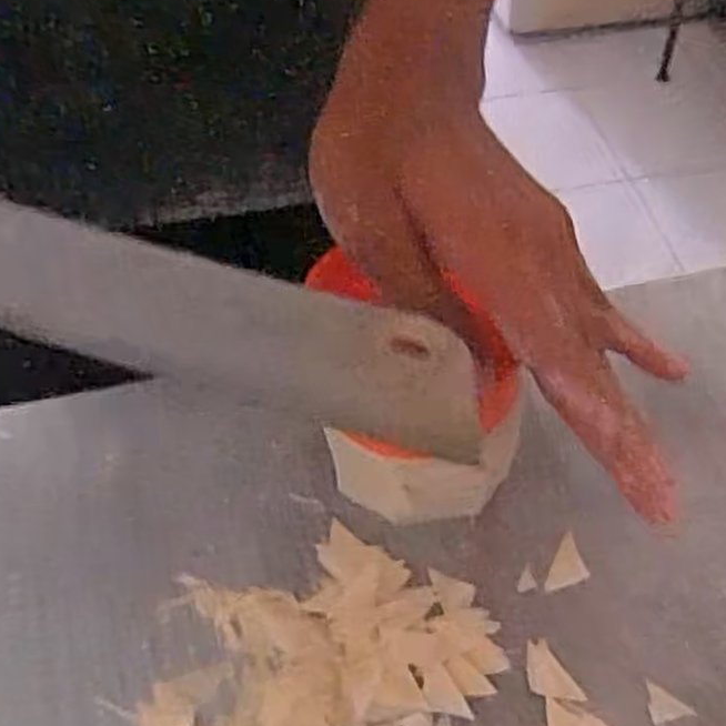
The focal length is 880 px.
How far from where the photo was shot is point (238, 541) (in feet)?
1.239

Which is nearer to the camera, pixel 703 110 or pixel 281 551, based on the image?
pixel 281 551

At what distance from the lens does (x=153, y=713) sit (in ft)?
1.116

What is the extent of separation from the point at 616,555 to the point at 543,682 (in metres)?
0.063

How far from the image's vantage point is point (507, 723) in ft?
1.054

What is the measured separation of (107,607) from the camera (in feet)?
1.197

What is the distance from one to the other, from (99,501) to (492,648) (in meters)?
0.174

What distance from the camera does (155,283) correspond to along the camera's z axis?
0.414 metres

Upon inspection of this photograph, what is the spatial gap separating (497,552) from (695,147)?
1.641 meters

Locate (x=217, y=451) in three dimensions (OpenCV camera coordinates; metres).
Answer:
(-0.060, 0.039, 0.397)

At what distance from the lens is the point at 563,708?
321 mm

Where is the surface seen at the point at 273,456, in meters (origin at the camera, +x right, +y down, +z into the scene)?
(-0.036, 0.042, 0.394)

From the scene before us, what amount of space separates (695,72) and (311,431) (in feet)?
5.415

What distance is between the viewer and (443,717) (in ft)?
1.063

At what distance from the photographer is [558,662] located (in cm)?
33.2

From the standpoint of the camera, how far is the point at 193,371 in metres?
0.409

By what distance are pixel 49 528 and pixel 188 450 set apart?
0.061 meters

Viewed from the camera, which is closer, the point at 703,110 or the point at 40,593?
the point at 40,593

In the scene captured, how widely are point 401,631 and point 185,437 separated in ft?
0.420

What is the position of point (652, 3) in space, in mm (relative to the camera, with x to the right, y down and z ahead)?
(595, -732, 1765)
